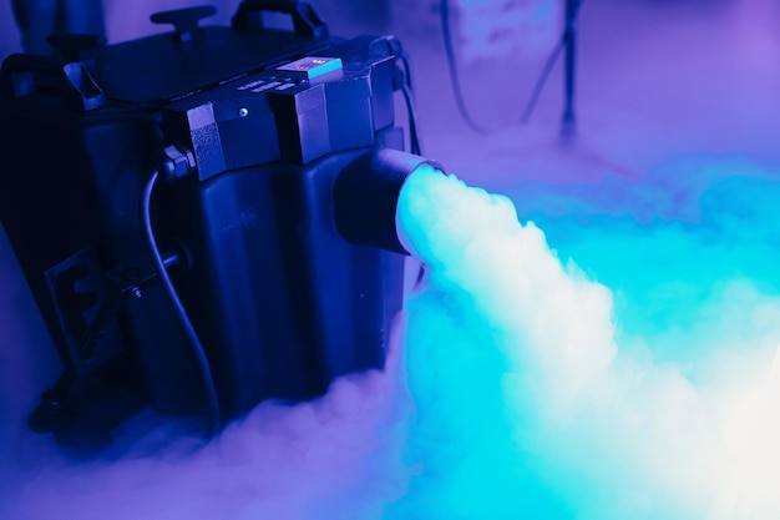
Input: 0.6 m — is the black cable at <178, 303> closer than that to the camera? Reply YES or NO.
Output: NO.
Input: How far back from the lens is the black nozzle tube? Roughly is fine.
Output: ~1.4 m.
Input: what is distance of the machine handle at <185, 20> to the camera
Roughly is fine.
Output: ~1.6 m.
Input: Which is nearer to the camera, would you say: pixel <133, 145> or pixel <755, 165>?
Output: Pixel <133, 145>.
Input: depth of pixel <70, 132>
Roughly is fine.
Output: ~1.3 m.
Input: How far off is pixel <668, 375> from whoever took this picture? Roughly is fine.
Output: ~1.5 m.
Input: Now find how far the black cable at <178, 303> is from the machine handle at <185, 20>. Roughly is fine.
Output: ~0.5 m.
